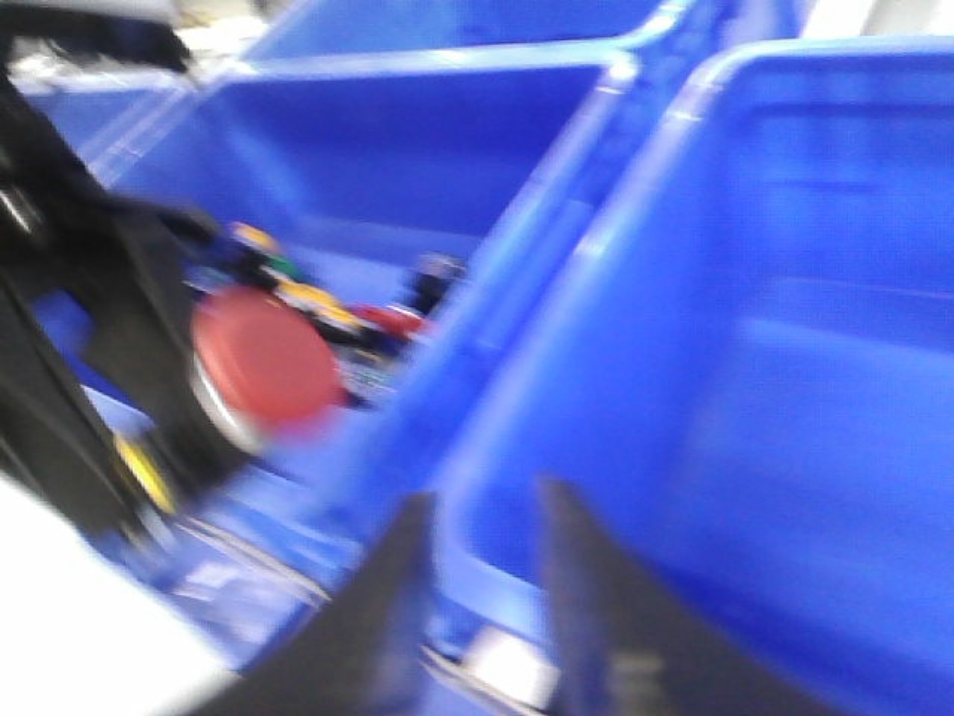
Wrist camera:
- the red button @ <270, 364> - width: 2.9 centimetres
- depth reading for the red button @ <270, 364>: 17.9 centimetres
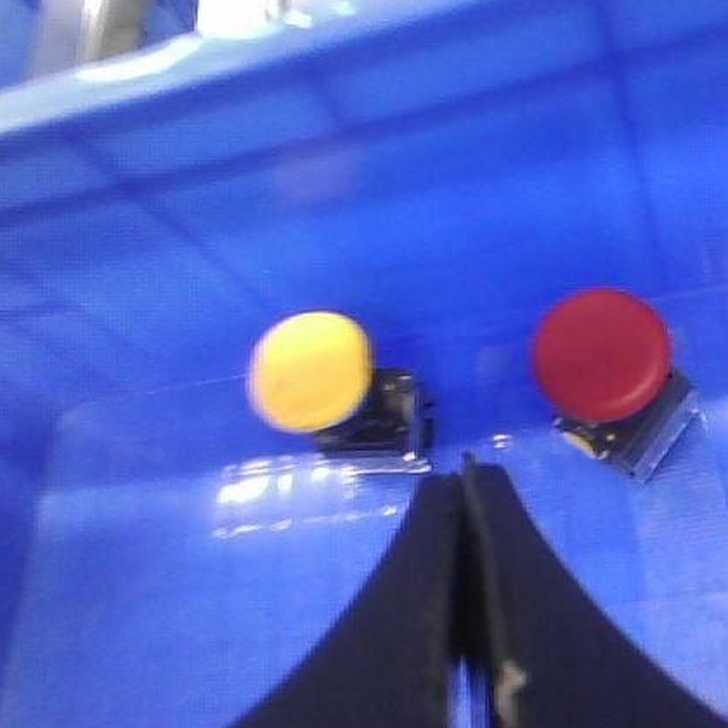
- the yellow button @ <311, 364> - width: 3.5 centimetres
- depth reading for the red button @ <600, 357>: 22.1 centimetres
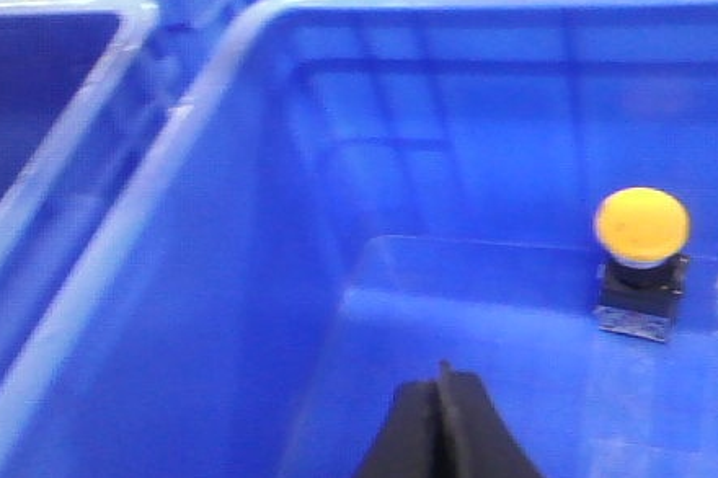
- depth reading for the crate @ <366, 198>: 42.2 centimetres
